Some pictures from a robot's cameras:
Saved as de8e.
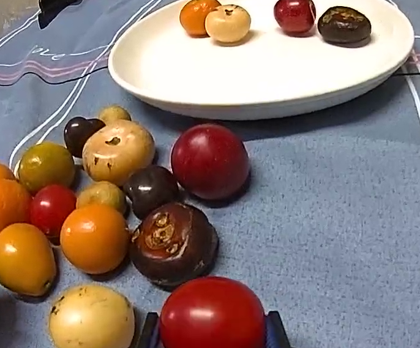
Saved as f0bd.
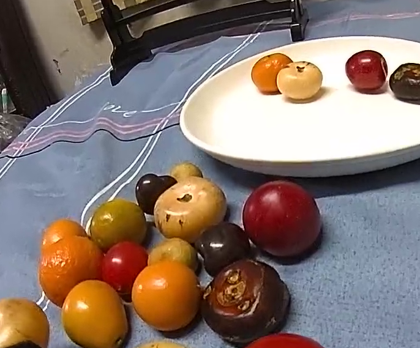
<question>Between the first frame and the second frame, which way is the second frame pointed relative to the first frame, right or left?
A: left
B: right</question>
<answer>A</answer>
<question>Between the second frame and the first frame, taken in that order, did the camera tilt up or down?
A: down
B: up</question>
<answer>A</answer>
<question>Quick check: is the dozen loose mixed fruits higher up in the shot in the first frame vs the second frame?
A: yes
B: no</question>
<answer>A</answer>
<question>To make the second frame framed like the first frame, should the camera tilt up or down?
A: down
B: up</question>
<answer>A</answer>
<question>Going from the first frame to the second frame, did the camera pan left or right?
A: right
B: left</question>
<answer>B</answer>
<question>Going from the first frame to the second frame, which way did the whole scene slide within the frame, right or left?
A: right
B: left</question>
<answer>A</answer>
